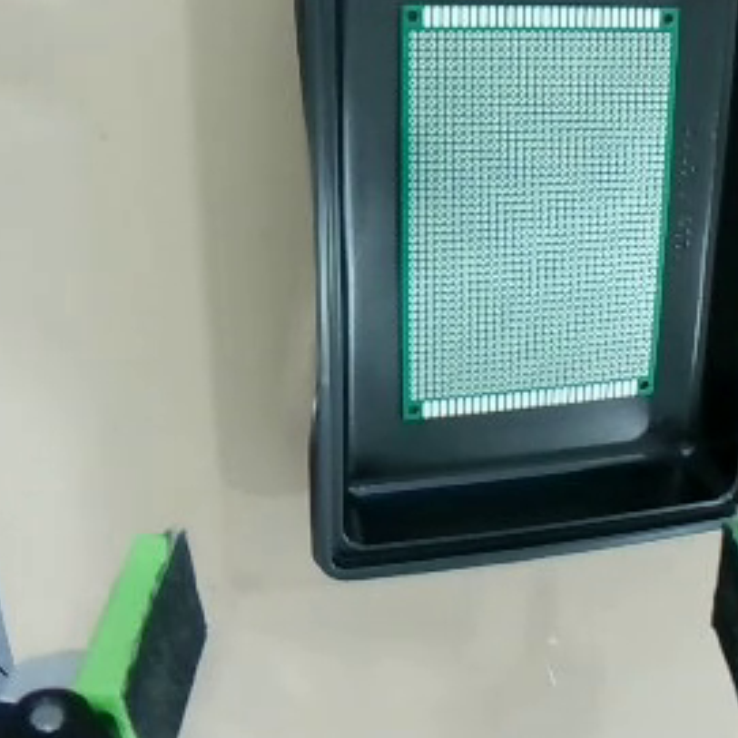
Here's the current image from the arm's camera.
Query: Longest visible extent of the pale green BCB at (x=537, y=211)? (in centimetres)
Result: 11.7
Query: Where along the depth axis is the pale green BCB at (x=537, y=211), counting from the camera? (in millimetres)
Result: 272
